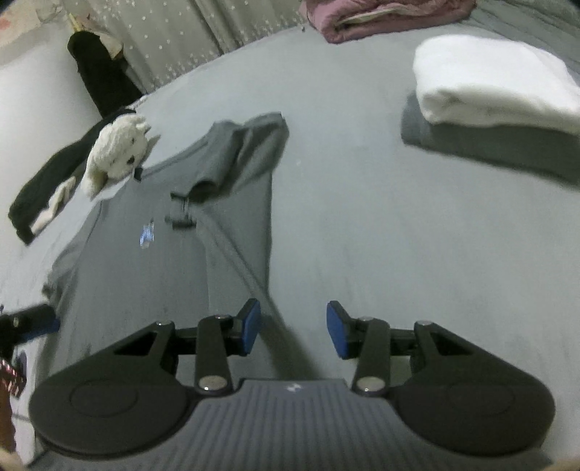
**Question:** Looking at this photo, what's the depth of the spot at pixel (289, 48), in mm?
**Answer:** That's 664 mm.

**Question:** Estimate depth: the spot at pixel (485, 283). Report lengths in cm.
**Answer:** About 14.0 cm.

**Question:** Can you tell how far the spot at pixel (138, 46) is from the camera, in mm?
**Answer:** 1530 mm, roughly.

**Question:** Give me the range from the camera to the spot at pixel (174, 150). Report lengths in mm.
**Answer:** I'd say 449 mm.

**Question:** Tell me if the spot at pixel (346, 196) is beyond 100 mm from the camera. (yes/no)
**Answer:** Yes

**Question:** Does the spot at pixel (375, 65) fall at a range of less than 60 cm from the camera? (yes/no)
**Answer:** Yes

